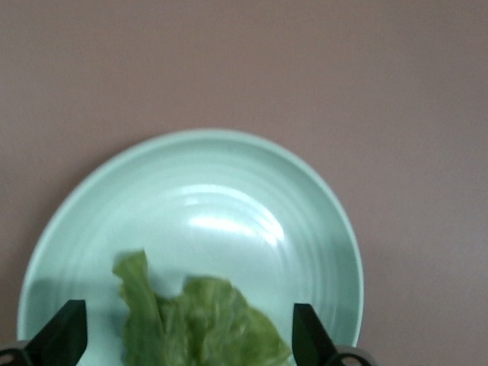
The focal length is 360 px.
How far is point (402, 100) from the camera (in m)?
0.259
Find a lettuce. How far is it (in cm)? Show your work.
Position in the image: (201, 347)
Opposite edges: (124, 326), (274, 326)
Apparent size = 274 - 124 = 150 px
True size: about 8.4 cm
Distance = focal length * true size / apparent size = 360 * 8.4 / 150 = 20.2 cm
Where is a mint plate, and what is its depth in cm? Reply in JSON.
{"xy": [210, 200], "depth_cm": 20.7}
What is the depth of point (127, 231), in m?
0.192
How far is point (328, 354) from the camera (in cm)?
11.3
